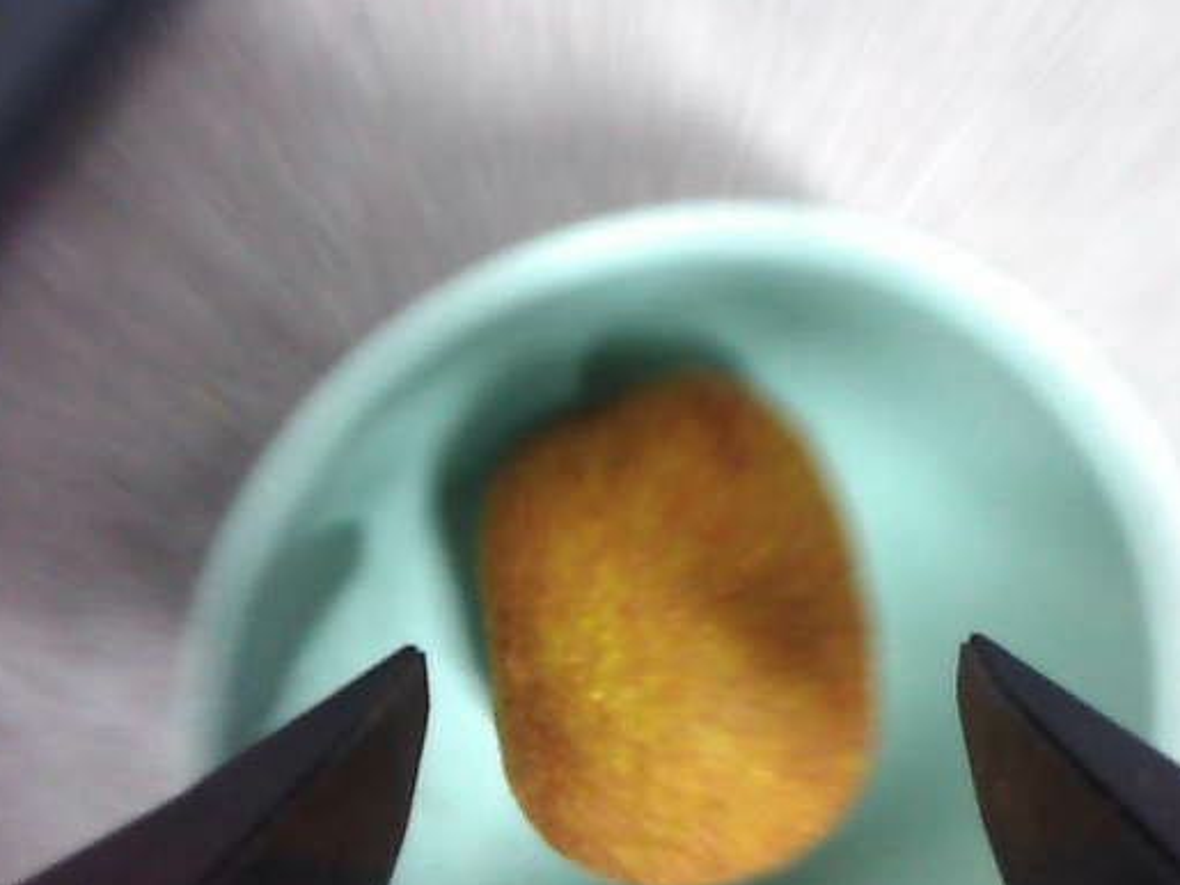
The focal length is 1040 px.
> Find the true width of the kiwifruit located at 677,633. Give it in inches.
2.0 in
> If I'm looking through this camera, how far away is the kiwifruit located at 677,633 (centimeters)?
12.9 cm
